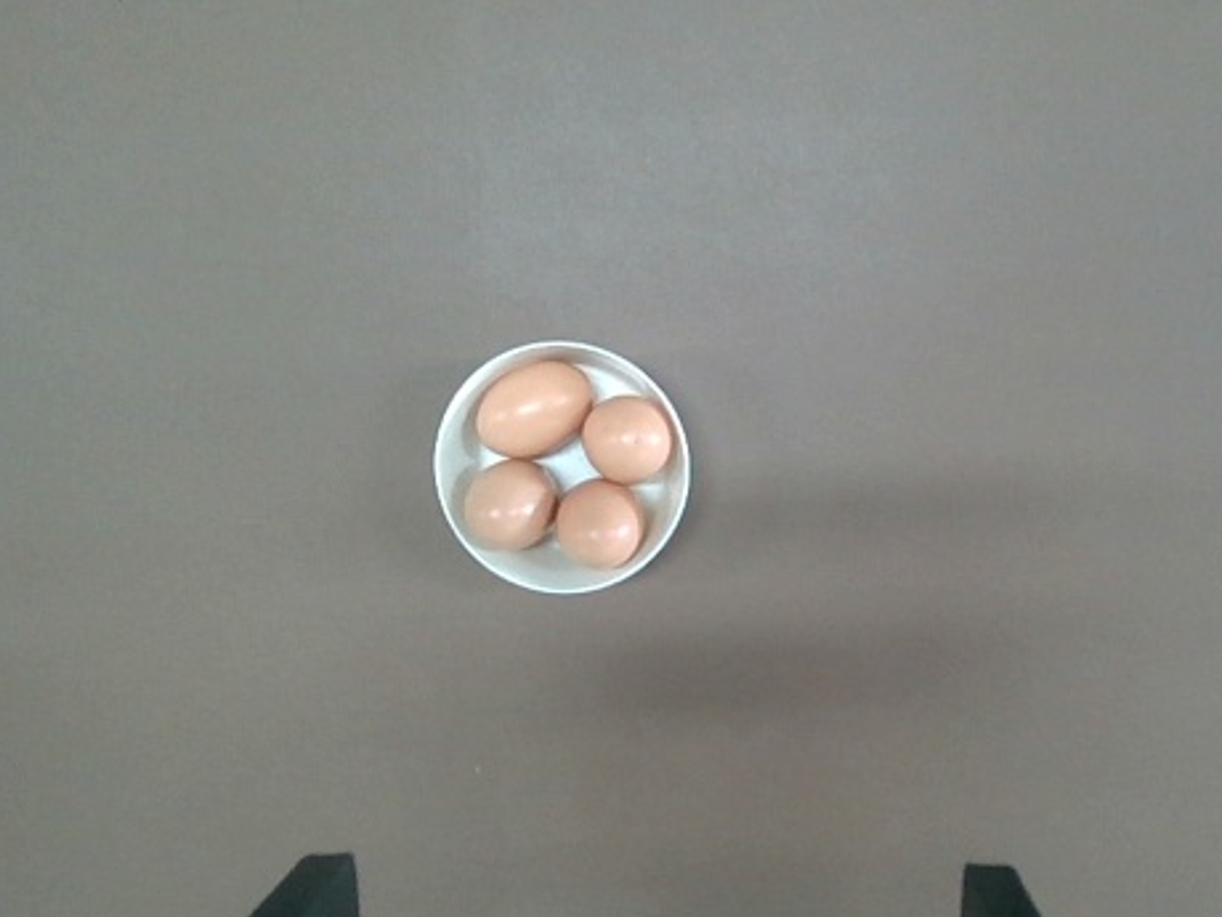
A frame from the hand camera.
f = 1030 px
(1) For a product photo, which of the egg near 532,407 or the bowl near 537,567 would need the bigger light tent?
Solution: the bowl
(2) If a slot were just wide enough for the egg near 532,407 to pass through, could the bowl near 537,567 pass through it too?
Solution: no
